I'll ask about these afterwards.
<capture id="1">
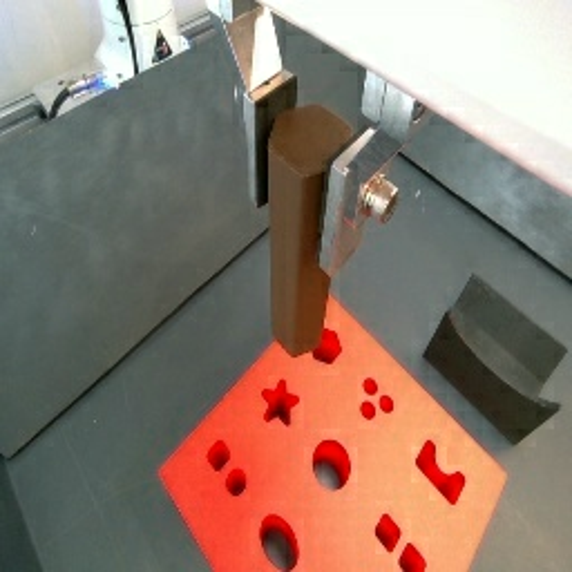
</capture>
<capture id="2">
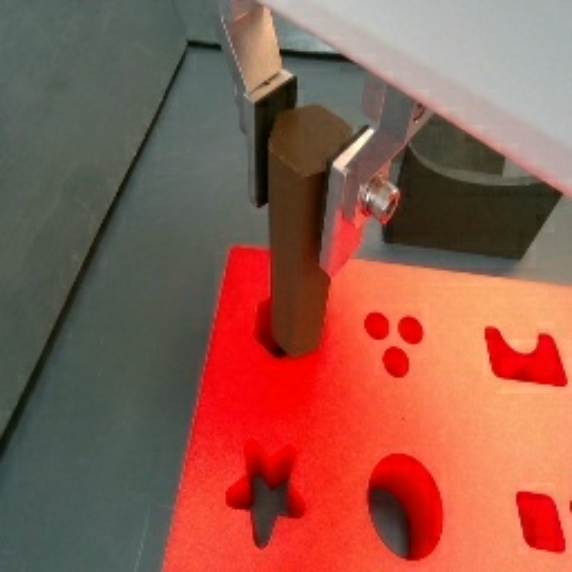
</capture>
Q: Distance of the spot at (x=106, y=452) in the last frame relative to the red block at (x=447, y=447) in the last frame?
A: Around 203 millimetres
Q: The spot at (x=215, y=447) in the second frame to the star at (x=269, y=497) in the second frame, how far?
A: Around 55 millimetres
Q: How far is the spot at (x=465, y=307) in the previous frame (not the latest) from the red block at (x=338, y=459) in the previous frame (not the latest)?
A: Around 238 millimetres
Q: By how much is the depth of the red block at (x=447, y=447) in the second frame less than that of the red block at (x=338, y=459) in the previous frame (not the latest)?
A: 170 millimetres
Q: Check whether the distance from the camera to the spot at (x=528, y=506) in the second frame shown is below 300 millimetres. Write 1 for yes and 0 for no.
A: 1
